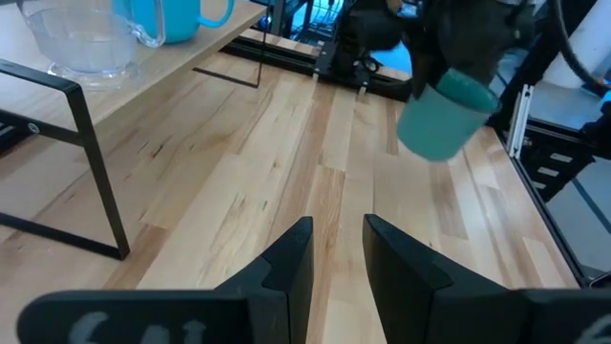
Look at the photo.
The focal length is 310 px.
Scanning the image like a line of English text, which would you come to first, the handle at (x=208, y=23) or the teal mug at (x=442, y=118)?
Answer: The handle
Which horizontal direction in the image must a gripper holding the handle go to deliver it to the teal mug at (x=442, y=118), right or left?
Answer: Right
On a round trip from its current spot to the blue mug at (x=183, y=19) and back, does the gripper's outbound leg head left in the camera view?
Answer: Yes
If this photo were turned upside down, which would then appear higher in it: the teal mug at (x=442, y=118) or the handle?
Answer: The teal mug
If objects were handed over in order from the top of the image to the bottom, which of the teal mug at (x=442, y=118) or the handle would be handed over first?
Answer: The handle
